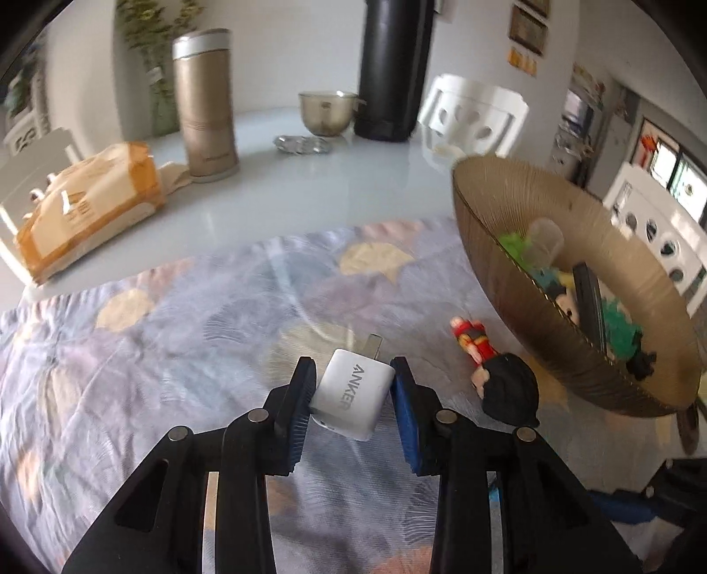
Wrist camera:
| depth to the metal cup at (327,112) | 0.382 m |
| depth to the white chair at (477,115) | 0.558 m |
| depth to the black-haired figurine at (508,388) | 0.108 m |
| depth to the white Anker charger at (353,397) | 0.102 m |
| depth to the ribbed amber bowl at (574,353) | 0.080 m |
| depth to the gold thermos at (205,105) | 0.224 m |
